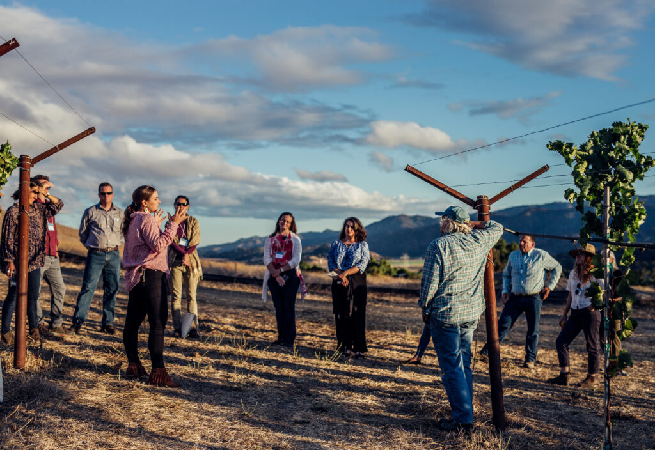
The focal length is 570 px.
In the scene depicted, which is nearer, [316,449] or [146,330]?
[316,449]

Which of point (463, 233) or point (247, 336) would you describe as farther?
point (247, 336)

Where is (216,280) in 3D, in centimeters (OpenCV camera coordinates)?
(-396, 199, 2031)

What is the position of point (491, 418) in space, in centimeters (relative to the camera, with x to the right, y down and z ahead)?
(170, 200, 589)

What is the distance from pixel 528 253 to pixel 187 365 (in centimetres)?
507

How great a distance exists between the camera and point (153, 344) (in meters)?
6.04

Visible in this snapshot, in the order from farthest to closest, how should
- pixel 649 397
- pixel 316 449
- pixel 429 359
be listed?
pixel 429 359 > pixel 649 397 > pixel 316 449

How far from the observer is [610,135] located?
4809 mm

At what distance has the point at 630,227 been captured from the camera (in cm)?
482

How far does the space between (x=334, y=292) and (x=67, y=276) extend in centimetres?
1226

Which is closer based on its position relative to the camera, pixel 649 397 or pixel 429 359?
pixel 649 397

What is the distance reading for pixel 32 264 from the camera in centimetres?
746

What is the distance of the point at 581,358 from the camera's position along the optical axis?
31.3 ft

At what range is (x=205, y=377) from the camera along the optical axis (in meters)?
6.86

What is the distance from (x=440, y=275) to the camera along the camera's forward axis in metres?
5.14

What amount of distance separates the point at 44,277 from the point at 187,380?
3008 millimetres

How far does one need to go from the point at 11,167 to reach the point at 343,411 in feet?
14.6

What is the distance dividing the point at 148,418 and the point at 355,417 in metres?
2.03

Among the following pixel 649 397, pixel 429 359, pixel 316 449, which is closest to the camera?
pixel 316 449

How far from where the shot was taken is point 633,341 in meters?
11.7

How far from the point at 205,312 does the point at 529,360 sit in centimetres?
647

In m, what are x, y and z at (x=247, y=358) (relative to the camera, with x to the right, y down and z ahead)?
(-1.10, 1.86, 7.90)

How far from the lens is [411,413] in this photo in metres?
6.05
